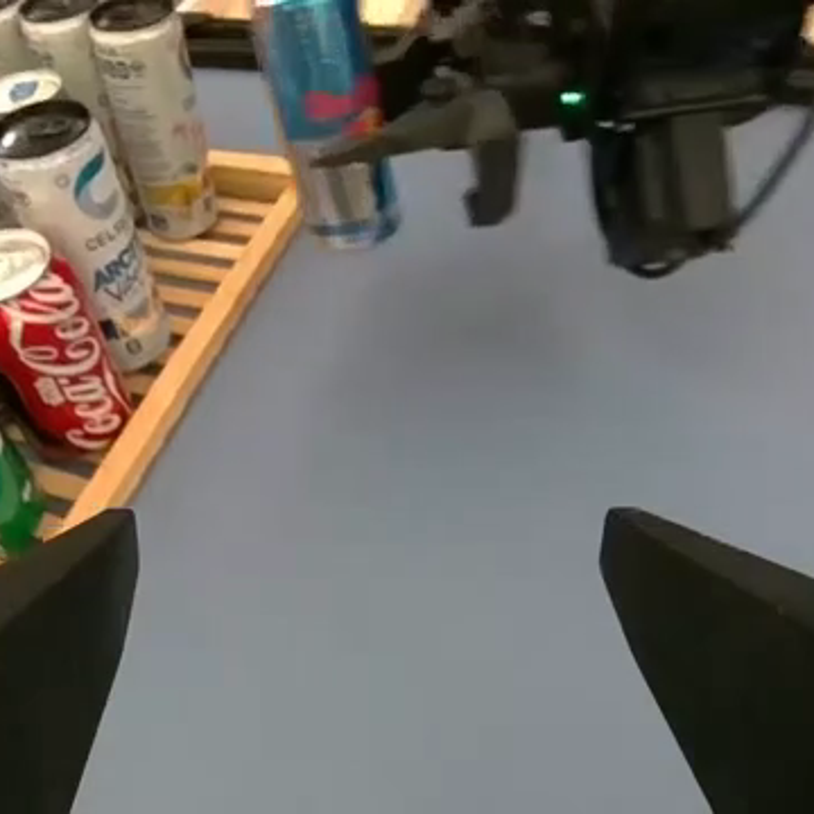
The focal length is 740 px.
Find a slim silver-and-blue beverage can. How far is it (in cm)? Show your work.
Position in the image: (313, 55)
Edges: (283, 130), (377, 107)
Size in pixels = √((377 - 283)² + (130 - 107)²) = 97 px
True size ≈ 4.6 cm
Distance from the camera = focal length × true size / size in pixels = 740 × 4.6 / 97 = 35.1 cm
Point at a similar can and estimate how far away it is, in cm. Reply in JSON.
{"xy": [48, 143], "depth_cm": 34.3}
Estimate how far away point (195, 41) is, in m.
0.74
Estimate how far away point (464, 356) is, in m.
0.44
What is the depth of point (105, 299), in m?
0.40
